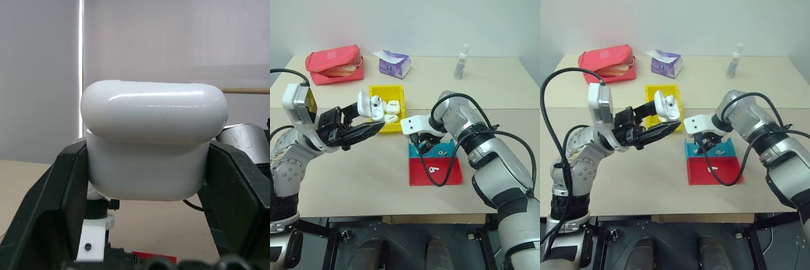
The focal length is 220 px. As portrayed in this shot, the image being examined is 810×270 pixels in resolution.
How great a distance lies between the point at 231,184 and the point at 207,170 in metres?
0.021

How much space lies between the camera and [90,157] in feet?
0.288

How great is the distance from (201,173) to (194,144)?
14 millimetres

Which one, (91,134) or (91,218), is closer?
(91,134)

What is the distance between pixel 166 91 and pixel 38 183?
0.166 feet

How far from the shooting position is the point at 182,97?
0.074m

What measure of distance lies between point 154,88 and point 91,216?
23.0 centimetres

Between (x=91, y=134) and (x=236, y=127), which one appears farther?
(x=236, y=127)

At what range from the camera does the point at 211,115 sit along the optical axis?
73mm

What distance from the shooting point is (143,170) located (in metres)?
0.088

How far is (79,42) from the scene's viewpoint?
3.856ft

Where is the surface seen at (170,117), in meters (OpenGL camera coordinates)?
(0.012, 0.006, -0.073)

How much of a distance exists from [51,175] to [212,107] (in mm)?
56

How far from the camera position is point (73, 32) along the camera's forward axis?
113.2 centimetres

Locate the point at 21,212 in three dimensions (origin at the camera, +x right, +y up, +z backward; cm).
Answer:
(-3.2, -2.2, -6.1)

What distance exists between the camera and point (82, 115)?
0.076m

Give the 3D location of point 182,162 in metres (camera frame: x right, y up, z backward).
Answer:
(0.018, -0.011, -0.087)

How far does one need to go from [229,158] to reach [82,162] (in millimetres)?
53

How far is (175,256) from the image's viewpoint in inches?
13.44

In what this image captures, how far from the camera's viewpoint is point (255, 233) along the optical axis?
0.211 feet

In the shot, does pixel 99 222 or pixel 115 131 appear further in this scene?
pixel 99 222
